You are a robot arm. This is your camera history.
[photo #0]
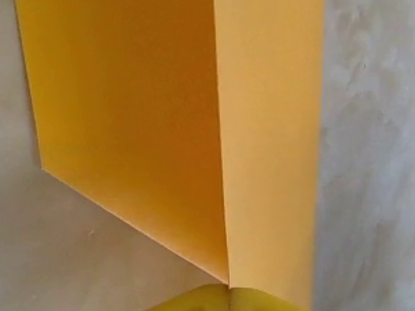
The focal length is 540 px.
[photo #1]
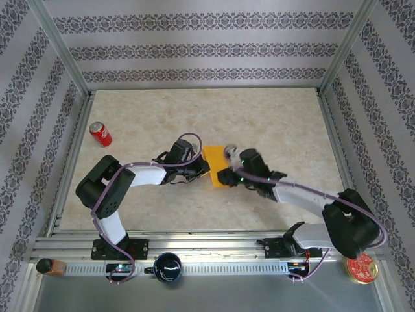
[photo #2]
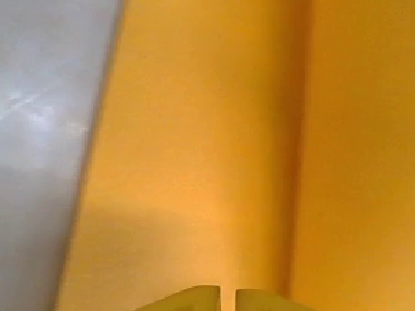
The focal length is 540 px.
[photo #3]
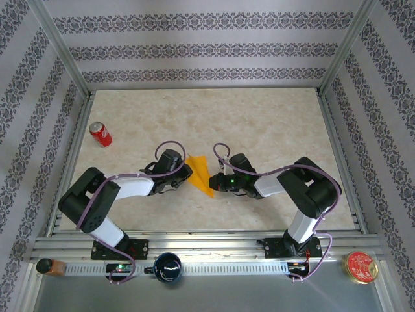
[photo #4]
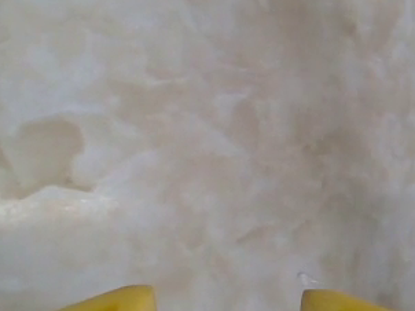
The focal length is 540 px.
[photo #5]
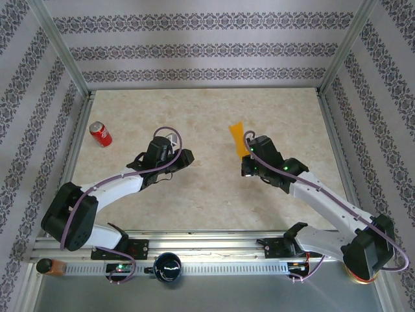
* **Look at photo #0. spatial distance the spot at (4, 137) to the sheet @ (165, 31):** 4.0 centimetres
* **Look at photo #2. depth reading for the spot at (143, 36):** 9.4 centimetres
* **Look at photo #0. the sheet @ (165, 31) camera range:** 7.6 centimetres
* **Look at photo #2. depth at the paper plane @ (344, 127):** 10.7 centimetres
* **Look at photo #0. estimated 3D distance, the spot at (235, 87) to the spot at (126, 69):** 1.7 centimetres
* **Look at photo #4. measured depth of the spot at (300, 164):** 28.7 centimetres
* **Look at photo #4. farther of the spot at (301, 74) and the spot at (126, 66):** the spot at (301, 74)
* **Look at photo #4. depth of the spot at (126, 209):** 21.1 centimetres
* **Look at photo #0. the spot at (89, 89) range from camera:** 8.6 centimetres
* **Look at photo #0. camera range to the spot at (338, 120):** 19.4 centimetres
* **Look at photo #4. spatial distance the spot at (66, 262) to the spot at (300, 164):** 14.0 centimetres
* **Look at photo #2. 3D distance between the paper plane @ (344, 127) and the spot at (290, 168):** 2.3 centimetres
